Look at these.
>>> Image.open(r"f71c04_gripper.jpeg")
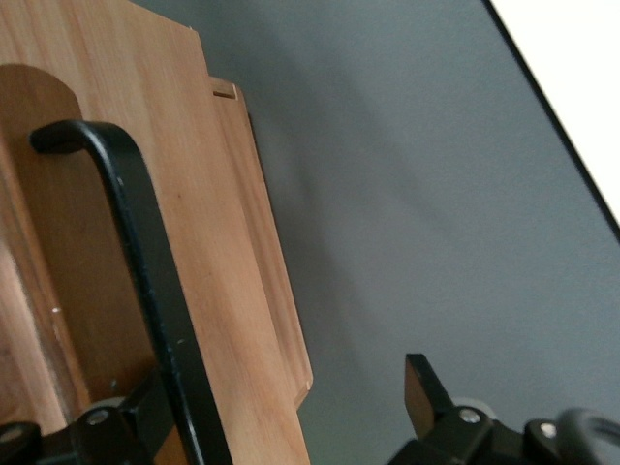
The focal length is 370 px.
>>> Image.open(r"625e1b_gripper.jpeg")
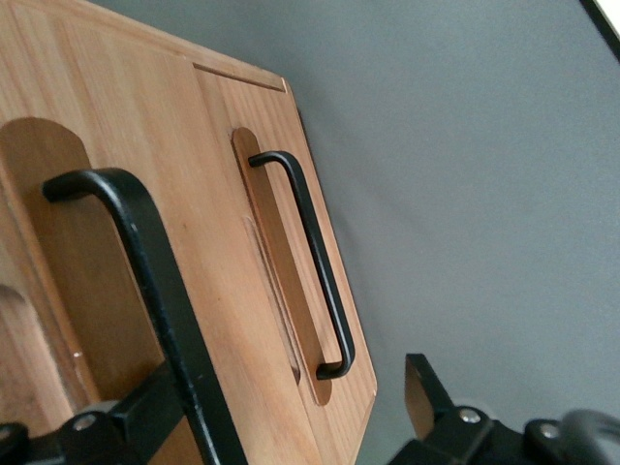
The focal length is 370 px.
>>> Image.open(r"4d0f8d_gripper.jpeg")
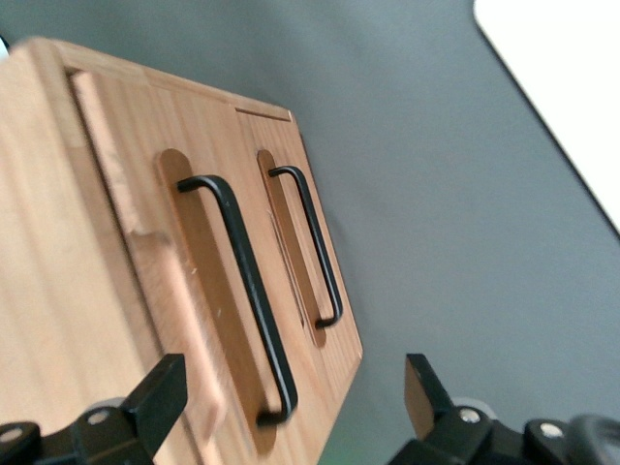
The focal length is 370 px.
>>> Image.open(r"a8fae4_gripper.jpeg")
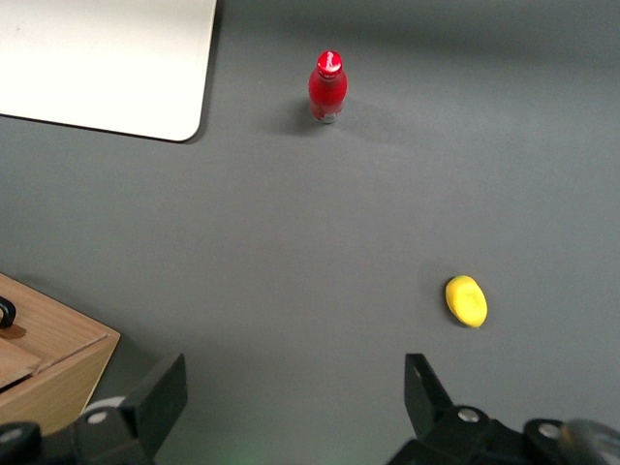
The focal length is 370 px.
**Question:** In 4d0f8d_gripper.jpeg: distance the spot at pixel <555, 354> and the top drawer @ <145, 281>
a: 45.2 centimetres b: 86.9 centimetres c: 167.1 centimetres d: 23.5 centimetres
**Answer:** a

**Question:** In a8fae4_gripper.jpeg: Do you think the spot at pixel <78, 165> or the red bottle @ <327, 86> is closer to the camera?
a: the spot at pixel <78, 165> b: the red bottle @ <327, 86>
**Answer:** b

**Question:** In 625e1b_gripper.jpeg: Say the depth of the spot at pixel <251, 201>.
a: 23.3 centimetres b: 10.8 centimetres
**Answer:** a

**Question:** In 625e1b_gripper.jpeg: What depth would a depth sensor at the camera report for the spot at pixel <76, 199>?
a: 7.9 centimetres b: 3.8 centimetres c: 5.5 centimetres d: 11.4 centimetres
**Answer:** d

